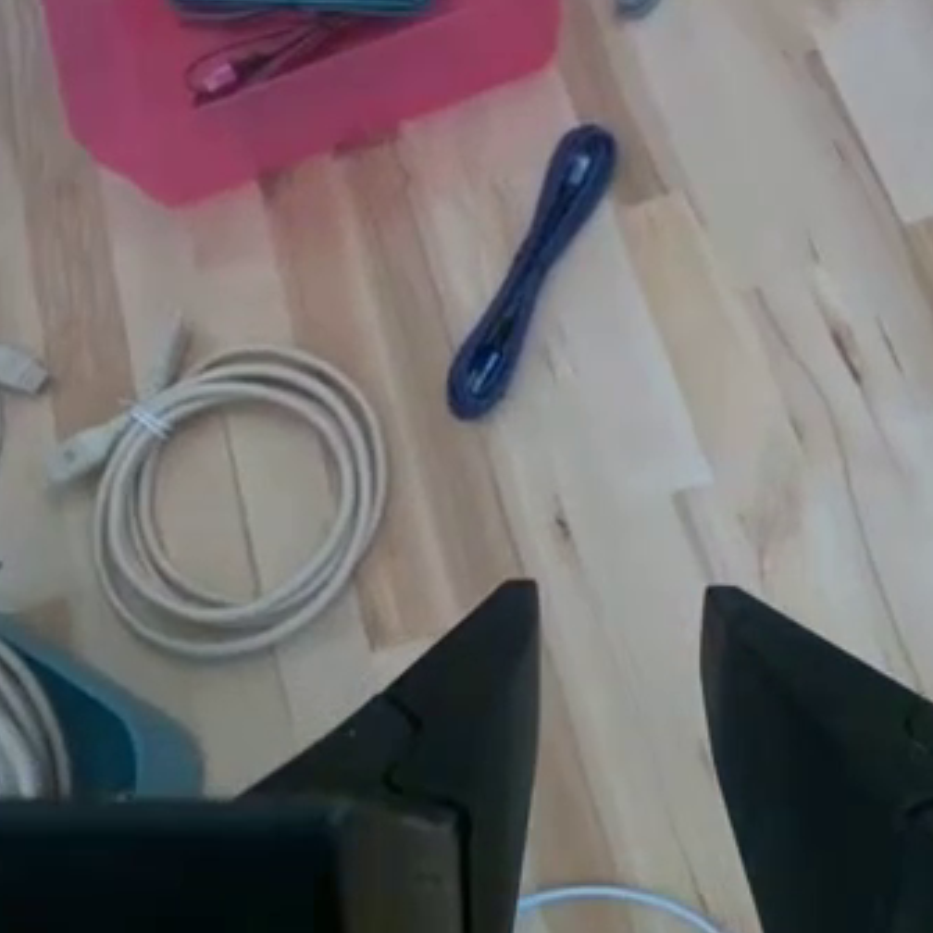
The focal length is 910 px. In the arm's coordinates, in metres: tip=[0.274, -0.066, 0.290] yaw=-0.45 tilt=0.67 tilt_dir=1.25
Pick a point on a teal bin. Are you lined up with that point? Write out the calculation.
Teal bin: at (156, 770)
Where the gripper would land if lowered straight down: (632, 712)
Offset right in the image ≈ -0.188 m
Offset up in the image ≈ -0.023 m
Image right, in the arm's axes = (cos(yaw), sin(yaw)) = (cos(-0.45), sin(-0.45)) = (0.900, -0.435)
Image up, in the arm's axes = (-sin(yaw), cos(yaw)) = (0.435, 0.900)
Move = offset right · image right + offset up · image up = -0.188 · (0.900, -0.435) + (-0.023) · (0.435, 0.900) = (-0.179, 0.061) m
Goal = tip + move = (0.274, -0.066) + (-0.179, 0.061) = (0.095, -0.005) m
Distance to move = √((-0.179)² + 0.061²) = 0.189 m
Lined up (within 0.02 m)? 0.189 ≥ 0.02, so no
